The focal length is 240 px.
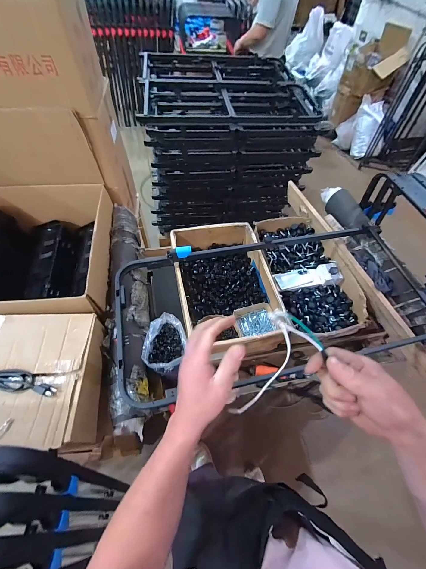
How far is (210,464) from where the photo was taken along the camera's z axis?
1.168 m

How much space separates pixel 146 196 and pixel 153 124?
1047 millimetres

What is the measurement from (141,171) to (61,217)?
1.534 m

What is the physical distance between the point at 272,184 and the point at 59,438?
215.3 centimetres

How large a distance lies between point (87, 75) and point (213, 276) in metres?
0.735

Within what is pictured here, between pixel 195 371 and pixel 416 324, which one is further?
pixel 416 324

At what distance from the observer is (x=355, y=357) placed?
12.37 inches

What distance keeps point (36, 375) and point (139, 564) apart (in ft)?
1.693

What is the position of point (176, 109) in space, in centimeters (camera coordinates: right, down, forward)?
(-25.0, -121.6, 176.2)

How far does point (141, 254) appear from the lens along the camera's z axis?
928mm

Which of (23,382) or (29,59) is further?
(29,59)

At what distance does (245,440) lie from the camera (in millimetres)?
1277

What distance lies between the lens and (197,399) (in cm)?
31.9

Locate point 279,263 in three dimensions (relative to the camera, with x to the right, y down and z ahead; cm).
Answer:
(30.6, -9.0, 110.0)

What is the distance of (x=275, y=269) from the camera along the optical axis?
108.8 centimetres

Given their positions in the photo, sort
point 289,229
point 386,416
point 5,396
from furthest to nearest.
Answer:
point 289,229 > point 5,396 > point 386,416

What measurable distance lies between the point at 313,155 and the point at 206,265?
3.650ft

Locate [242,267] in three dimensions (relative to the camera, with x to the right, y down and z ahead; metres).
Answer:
(0.133, -0.070, 1.057)

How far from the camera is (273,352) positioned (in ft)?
3.022

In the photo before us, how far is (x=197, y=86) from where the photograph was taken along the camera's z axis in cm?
168.1

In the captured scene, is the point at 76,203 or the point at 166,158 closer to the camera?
the point at 76,203

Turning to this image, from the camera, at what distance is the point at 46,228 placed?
1.053 metres

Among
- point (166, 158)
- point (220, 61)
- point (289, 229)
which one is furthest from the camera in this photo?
point (220, 61)
